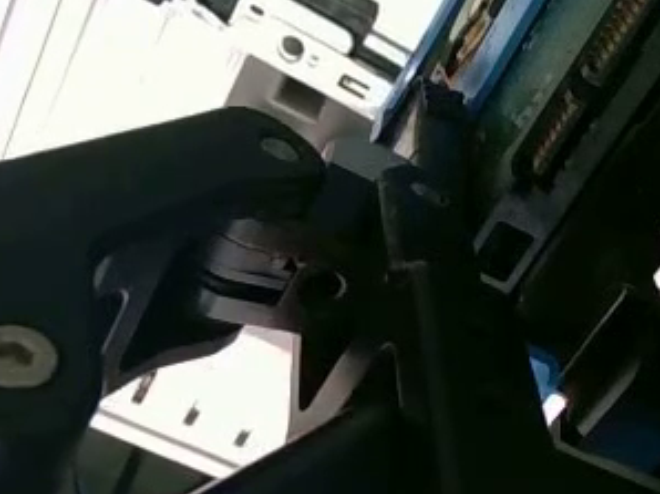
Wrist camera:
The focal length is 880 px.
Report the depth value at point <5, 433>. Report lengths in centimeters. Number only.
6.8
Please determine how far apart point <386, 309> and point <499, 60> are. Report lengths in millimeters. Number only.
77
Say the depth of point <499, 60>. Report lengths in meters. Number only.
0.159
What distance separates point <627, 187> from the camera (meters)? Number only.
0.125
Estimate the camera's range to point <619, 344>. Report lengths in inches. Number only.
4.9
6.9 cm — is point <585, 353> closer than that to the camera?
No.
